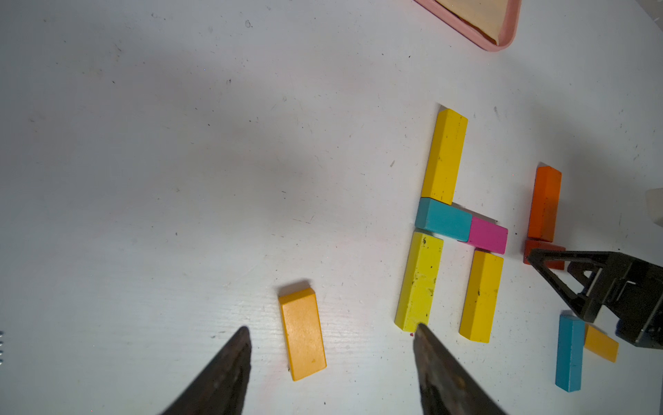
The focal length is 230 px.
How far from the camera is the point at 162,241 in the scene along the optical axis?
6.45 inches

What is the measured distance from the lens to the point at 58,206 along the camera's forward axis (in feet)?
0.476

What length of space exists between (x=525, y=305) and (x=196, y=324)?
0.375m

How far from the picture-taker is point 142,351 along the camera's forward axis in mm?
160

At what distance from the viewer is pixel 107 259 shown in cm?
15.3

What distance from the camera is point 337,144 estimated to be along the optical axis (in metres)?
0.210

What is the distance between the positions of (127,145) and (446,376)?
0.694 feet

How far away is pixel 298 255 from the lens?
0.197m

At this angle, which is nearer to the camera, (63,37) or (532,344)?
(63,37)

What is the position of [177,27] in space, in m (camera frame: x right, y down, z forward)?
(-0.111, -0.119, 0.168)

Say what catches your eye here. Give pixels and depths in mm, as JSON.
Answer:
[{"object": "amber block", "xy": [302, 334], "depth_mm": 183}]

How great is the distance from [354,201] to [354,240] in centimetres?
3.4

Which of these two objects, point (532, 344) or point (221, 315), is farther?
point (532, 344)

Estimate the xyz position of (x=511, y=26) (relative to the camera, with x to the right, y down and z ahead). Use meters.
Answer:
(0.213, -0.195, 0.271)

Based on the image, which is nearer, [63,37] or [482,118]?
[63,37]

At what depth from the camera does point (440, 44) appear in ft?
0.825

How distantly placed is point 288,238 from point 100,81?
0.161 m

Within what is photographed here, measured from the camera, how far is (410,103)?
0.237 meters
